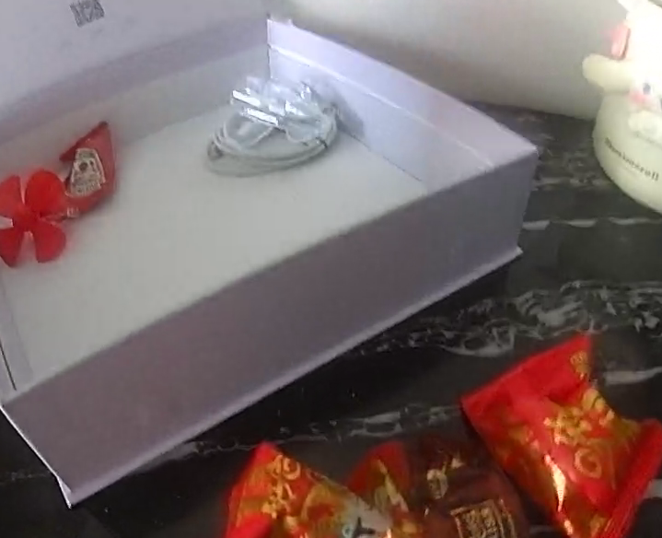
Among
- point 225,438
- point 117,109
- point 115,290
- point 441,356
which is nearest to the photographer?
point 225,438

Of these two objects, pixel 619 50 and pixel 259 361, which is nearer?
pixel 259 361

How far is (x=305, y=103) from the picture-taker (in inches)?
12.39

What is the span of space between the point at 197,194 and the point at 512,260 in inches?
6.44

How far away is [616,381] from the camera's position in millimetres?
207

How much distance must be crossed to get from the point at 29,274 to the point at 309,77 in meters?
0.203

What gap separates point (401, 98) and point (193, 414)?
19.1 centimetres

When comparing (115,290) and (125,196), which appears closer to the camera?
(115,290)

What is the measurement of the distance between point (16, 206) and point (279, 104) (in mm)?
152

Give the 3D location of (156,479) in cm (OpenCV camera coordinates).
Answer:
(-6.1, 7.1, 17.8)

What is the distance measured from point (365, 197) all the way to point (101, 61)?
179 millimetres

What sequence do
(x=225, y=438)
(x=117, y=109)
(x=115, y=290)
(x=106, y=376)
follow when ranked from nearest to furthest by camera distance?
(x=106, y=376) → (x=225, y=438) → (x=115, y=290) → (x=117, y=109)

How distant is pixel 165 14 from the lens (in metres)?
0.325

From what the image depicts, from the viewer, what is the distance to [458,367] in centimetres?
21.3

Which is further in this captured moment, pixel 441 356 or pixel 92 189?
pixel 92 189

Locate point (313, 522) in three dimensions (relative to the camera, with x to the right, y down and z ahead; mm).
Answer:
(-4, 63, 130)

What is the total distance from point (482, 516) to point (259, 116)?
0.243 metres

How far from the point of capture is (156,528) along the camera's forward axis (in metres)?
0.165

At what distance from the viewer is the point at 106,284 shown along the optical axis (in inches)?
9.78

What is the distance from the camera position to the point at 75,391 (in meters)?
0.148

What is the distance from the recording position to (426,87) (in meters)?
0.268

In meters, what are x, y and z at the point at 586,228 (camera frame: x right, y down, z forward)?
(0.135, -0.027, 0.281)

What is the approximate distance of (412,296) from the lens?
22.9 centimetres
